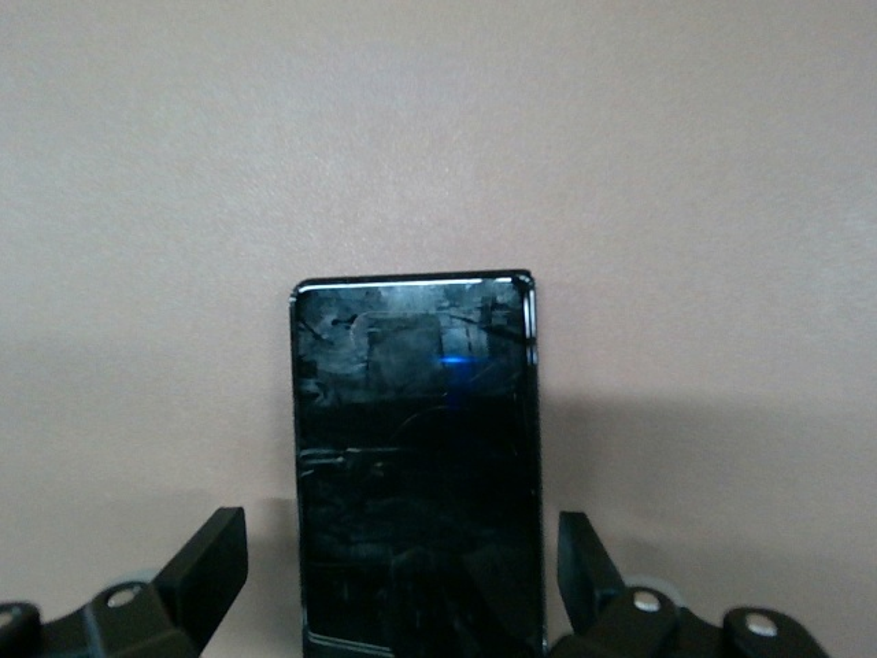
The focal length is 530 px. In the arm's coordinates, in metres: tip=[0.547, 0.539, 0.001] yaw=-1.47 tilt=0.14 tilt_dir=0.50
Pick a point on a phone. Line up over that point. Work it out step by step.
Phone: at (415, 400)
Where the gripper would land: (407, 524)
Offset right in the image ≈ 0.005 m
Offset up in the image ≈ 0.040 m
Image right, in the arm's axes = (cos(yaw), sin(yaw)) = (cos(-1.47), sin(-1.47)) = (0.101, -0.995)
Image up, in the arm's axes = (-sin(yaw), cos(yaw)) = (0.995, 0.101)
Move = offset right × image right + offset up × image up = 0.005 × (0.101, -0.995) + 0.040 × (0.995, 0.101) = (0.040, -0.001) m
Target = tip + move = (0.547, 0.539) + (0.040, -0.001) = (0.587, 0.538) m
Distance to move = √(0.040² + (-0.001)²) = 0.040 m
Lined up already (within 0.02 m)? 0.040 ≥ 0.02, so no
